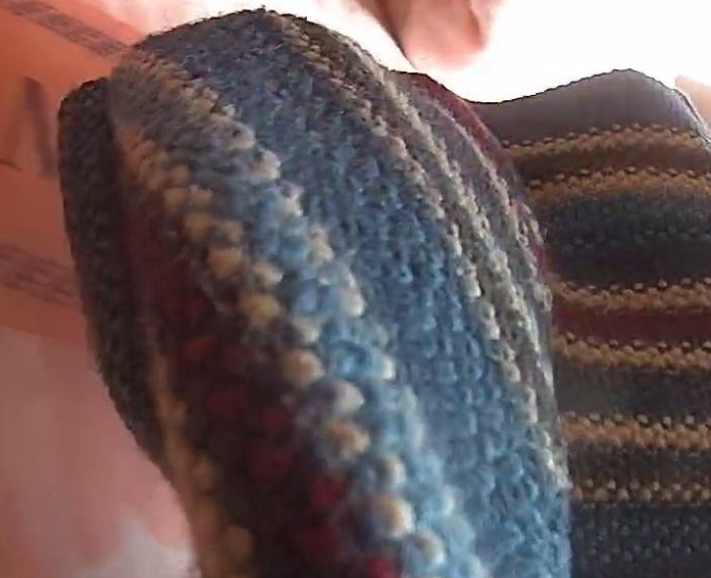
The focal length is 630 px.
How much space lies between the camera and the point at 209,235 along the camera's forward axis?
8.6cm

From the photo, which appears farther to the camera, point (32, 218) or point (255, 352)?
point (32, 218)

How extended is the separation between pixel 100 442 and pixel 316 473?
0.121 meters

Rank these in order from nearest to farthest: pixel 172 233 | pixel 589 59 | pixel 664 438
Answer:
pixel 172 233, pixel 664 438, pixel 589 59

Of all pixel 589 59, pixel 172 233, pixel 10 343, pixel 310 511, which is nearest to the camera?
pixel 310 511

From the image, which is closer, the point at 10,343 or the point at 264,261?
the point at 264,261

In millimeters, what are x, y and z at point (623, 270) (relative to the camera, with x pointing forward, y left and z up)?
(160, -73, 7)

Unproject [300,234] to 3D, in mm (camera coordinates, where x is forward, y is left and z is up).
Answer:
(88, 8, 8)

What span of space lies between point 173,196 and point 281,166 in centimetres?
1.7

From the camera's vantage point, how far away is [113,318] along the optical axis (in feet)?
0.324

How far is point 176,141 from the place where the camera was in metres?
0.096

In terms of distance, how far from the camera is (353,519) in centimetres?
6.7

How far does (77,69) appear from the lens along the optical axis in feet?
0.692

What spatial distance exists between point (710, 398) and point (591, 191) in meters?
0.067

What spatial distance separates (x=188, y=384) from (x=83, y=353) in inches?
4.40

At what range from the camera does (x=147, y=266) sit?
0.091 m

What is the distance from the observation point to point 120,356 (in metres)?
0.097

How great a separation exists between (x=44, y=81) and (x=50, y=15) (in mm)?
36

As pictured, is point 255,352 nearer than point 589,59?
Yes

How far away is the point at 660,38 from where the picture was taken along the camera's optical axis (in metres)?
0.632

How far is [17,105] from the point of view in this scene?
0.187 m

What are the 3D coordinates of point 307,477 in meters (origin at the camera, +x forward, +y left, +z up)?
(0.070, 0.006, -0.022)

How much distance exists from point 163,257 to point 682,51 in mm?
787
